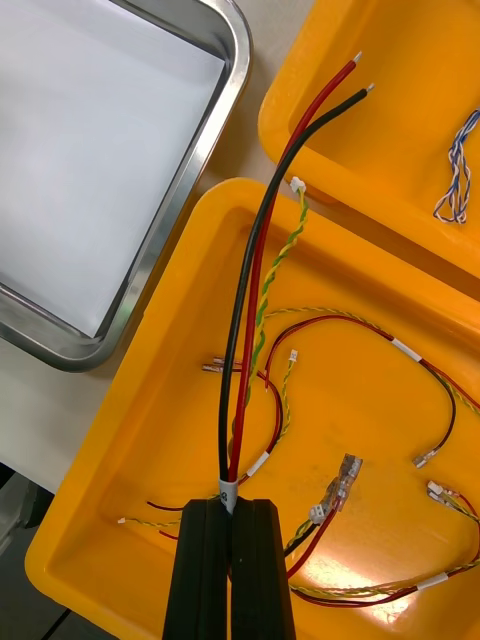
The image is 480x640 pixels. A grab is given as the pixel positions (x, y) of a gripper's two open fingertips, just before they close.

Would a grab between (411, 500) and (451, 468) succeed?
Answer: Yes

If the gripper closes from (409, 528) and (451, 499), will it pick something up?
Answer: No

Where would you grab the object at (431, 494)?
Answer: [[423, 506], [451, 473]]

